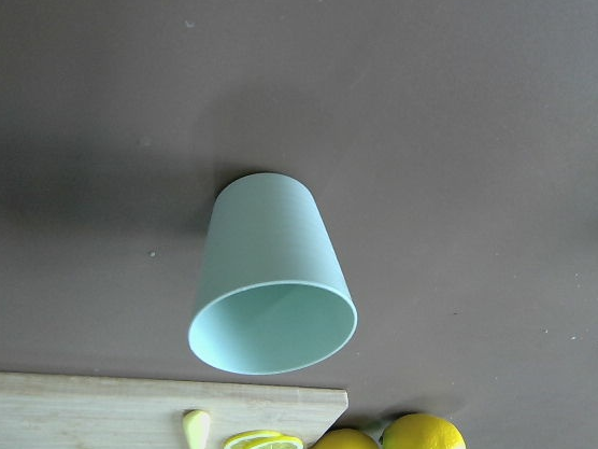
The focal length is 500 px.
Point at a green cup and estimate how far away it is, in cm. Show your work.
Position in the image: (274, 310)
Endpoints: (263, 373), (300, 183)
Size in the image = sqrt((300 - 263)**2 + (373 - 183)**2) = 194 px
Real size ~ 9.9 cm
Depth = focal length * real size / size in the image = 500 * 9.9 / 194 = 25.5 cm
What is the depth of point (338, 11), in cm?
21.4
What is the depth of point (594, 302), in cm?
42.3
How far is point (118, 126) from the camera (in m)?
0.237
